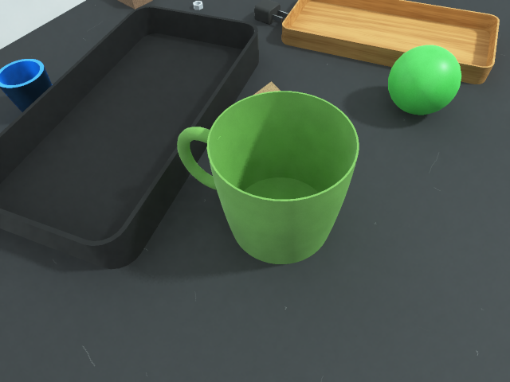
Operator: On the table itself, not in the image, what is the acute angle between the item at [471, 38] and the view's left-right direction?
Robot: About 24°.
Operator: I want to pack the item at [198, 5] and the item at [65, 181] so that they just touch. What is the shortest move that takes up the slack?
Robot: About 7.1 centimetres.
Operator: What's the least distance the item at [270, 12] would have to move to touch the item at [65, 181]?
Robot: About 6.2 centimetres.
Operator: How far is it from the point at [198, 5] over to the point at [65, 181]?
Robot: About 32.6 centimetres.
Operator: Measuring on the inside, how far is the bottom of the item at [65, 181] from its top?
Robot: About 3.5 centimetres.
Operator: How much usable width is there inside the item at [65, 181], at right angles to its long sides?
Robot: About 16.0 centimetres.
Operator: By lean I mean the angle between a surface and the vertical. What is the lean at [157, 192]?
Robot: About 0°.
